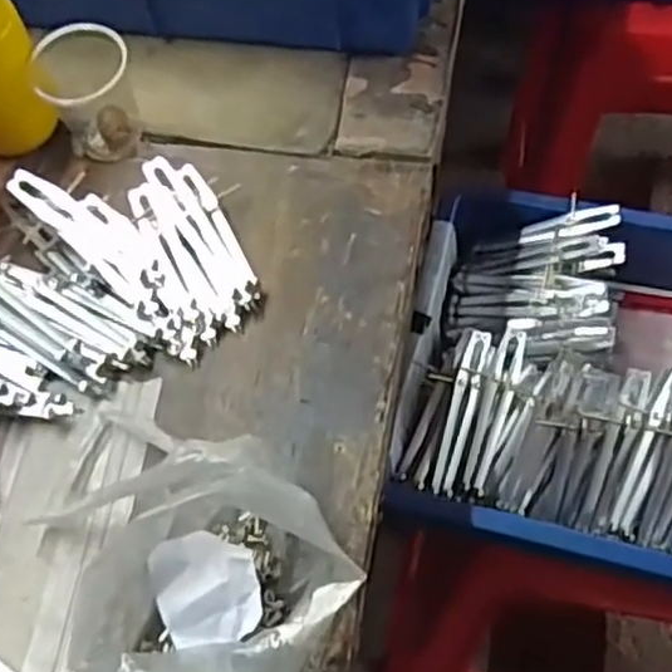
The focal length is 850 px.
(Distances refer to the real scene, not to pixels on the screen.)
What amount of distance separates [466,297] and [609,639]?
0.532m

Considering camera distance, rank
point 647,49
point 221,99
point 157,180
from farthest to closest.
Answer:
1. point 647,49
2. point 221,99
3. point 157,180

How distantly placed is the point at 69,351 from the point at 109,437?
0.059 meters

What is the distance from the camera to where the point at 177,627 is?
42.0 centimetres

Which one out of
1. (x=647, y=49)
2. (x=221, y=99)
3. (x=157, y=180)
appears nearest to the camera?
(x=157, y=180)

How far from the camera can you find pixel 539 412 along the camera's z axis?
0.558 meters

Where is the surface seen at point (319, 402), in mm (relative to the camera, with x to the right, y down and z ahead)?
(-10, 40, 502)

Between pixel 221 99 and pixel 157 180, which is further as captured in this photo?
pixel 221 99

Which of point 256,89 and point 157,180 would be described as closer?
point 157,180

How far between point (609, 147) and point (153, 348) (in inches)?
45.55

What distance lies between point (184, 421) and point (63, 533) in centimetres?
9.1

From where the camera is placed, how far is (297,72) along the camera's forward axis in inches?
25.89

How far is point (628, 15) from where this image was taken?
0.919 m

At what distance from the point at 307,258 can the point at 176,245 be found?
85 millimetres

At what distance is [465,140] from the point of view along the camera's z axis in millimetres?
1404

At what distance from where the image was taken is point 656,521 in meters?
0.556

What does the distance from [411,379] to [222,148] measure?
0.214m

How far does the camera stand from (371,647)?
93.3cm

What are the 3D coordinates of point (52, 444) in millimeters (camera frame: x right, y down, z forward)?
(-167, 64, 494)

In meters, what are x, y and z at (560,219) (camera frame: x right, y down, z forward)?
(0.176, -0.091, 0.675)

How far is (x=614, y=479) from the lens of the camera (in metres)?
0.559

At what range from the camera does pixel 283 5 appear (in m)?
0.642
